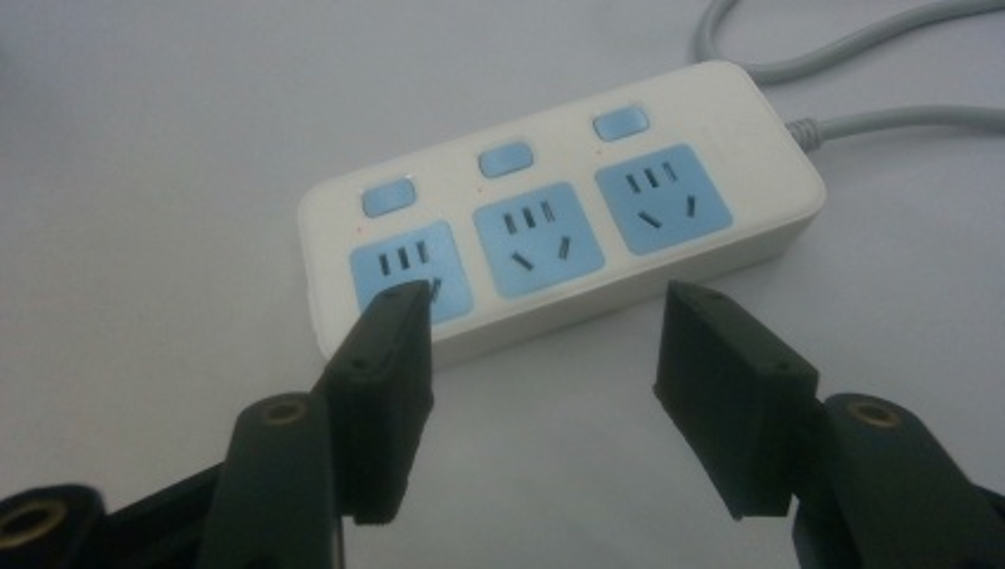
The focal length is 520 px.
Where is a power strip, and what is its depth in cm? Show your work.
Pixel: (648, 186)
Edge pixels: (310, 297), (792, 141)
Apparent size = sqrt((792 - 310)^2 + (297 - 141)^2) = 507 px
Physical size: about 16.5 cm
Distance from the camera = focal length * physical size / apparent size = 520 * 16.5 / 507 = 16.9 cm
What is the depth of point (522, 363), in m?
0.178
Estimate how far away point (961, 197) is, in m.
0.187
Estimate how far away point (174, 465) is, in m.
0.175
